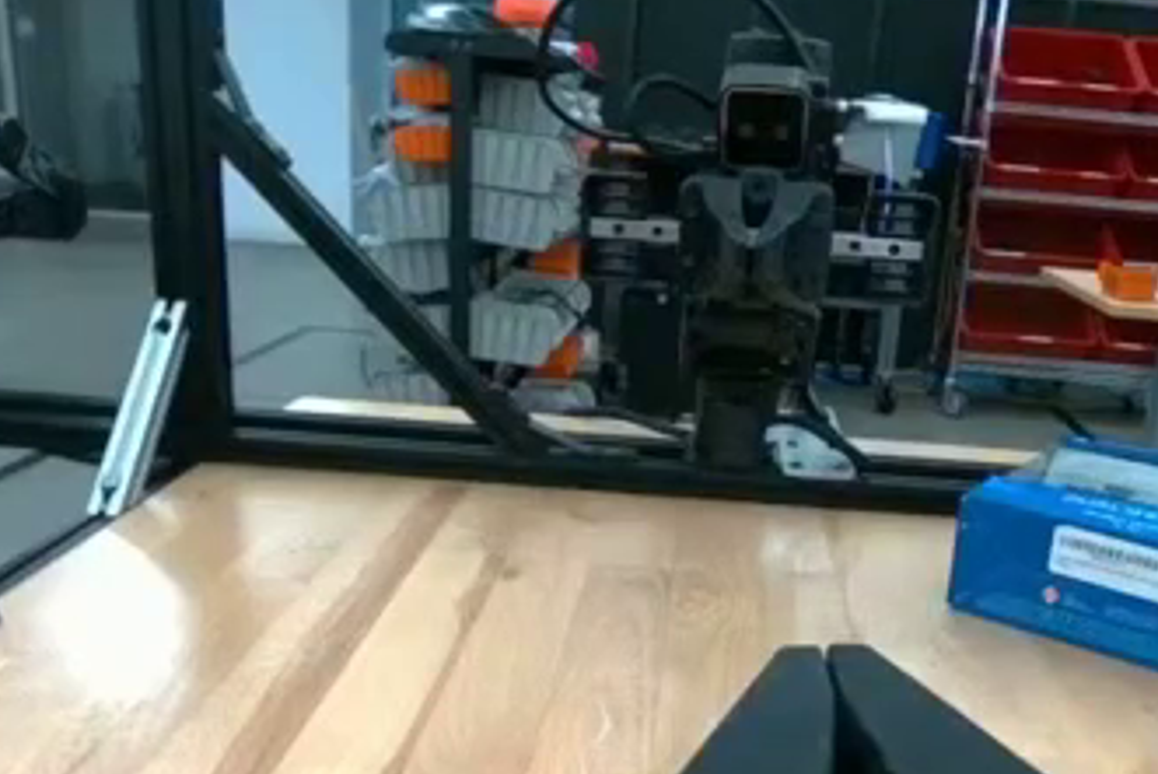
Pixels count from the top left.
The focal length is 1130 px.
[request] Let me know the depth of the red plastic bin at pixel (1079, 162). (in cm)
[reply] 369.1 cm
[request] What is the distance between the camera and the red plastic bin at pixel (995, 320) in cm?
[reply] 384.9 cm
